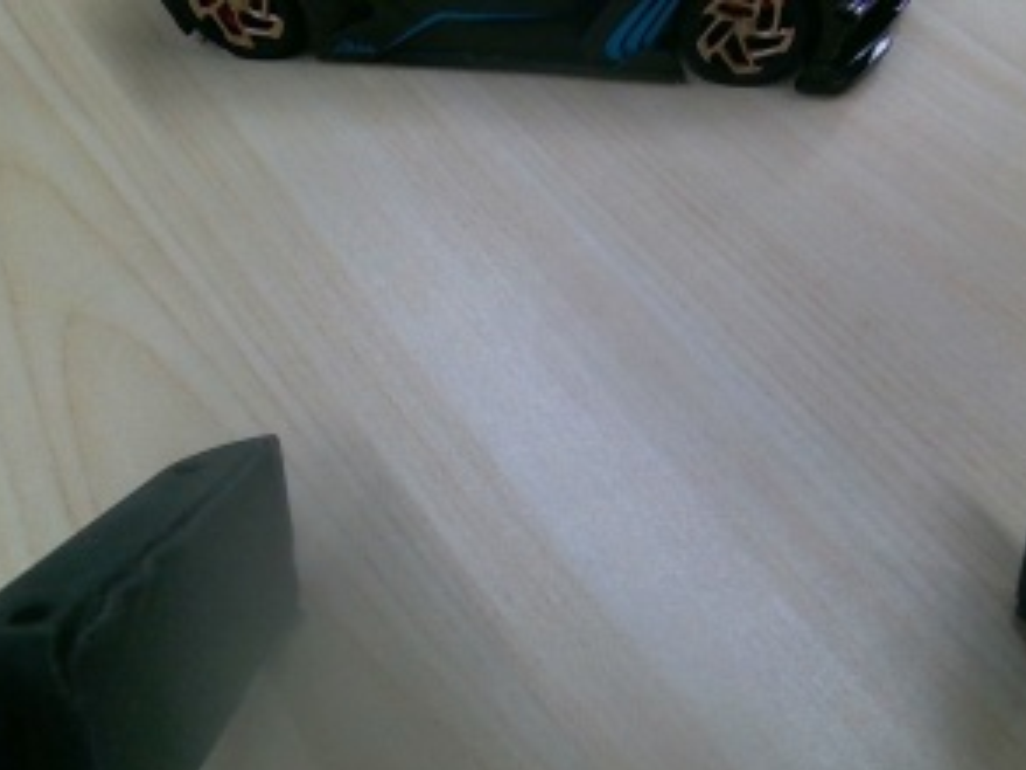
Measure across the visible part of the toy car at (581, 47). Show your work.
True span ≈ 12.4 cm
Endpoints: (222, 47), (887, 47)
Span in pixels = 887 - 222 = 665 px
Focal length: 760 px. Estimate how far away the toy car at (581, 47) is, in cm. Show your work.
Depth = focal length * true span / span in pixels = 760 * 12.4 / 665 = 14.2 cm
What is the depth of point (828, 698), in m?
0.09
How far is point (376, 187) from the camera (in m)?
0.13
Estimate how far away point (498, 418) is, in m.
0.11
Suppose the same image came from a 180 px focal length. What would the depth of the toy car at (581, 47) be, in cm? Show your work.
Depth = focal length * true span / span in pixels = 180 * 12.4 / 665 = 3.4 cm
